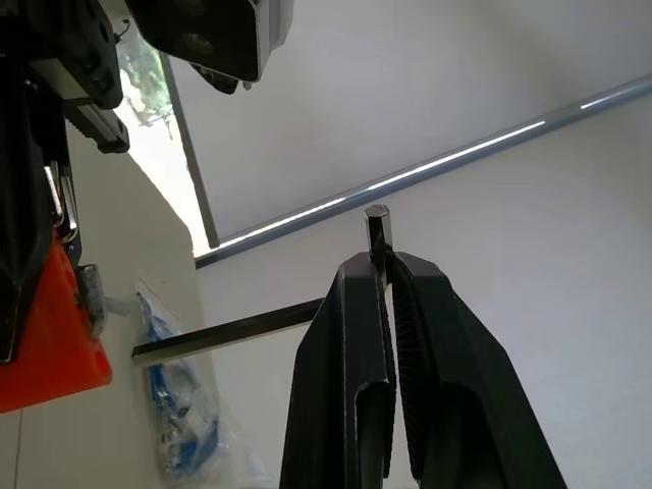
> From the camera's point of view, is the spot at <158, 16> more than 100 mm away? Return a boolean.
True
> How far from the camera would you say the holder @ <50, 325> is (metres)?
Depth: 0.092 m.
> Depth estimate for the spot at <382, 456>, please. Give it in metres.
Roughly 0.062 m.
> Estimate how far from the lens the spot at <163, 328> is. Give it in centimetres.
That's 46.2 cm.
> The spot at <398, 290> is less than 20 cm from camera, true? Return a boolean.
True
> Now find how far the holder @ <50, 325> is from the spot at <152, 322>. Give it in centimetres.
Estimated: 39.0 cm.
